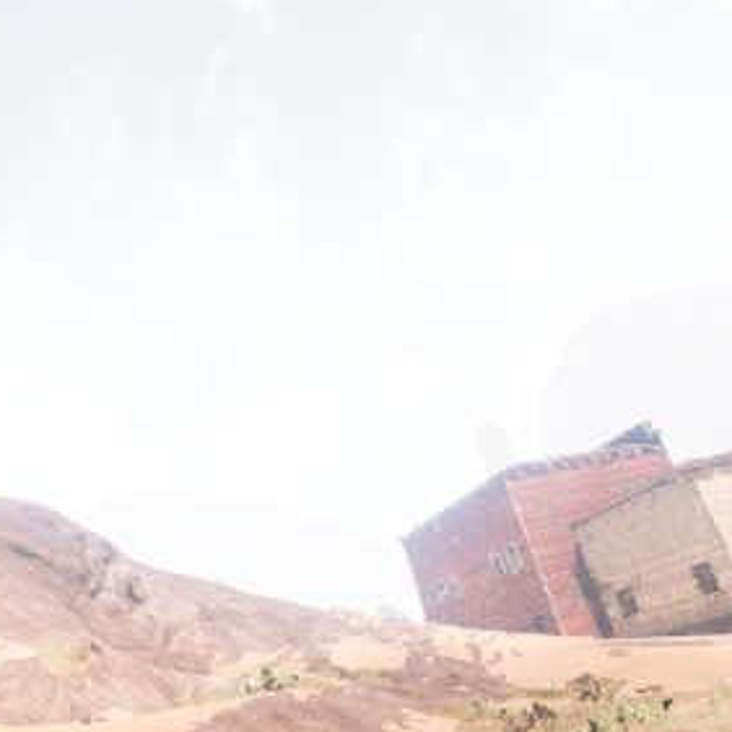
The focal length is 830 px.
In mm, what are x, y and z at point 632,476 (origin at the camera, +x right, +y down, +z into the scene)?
(15889, 6532, 55188)

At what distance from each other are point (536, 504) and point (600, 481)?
16.5 ft

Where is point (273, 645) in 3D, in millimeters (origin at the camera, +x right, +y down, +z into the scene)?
(-3303, 9116, 28359)

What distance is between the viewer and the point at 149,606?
91.5 ft

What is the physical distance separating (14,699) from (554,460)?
44135 millimetres

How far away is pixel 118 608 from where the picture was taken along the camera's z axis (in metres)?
26.5

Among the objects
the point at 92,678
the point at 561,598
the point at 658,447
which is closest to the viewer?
the point at 92,678

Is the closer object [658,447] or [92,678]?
[92,678]

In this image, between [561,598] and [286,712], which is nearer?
[286,712]

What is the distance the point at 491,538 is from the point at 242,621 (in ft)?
89.2

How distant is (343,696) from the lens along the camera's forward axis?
722 inches

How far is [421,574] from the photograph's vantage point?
63.2m

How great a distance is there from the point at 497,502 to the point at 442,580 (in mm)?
10209

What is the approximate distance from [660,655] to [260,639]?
1323 cm

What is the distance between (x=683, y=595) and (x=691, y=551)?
7.98ft

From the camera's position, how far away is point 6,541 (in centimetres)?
2361

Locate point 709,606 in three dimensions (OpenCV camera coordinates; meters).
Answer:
(15.32, 10.78, 42.10)

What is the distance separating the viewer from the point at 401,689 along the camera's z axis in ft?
74.5

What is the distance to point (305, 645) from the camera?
1141 inches

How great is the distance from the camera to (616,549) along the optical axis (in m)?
47.3

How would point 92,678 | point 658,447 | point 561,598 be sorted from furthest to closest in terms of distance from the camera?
1. point 658,447
2. point 561,598
3. point 92,678

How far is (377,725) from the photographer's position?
54.0 feet
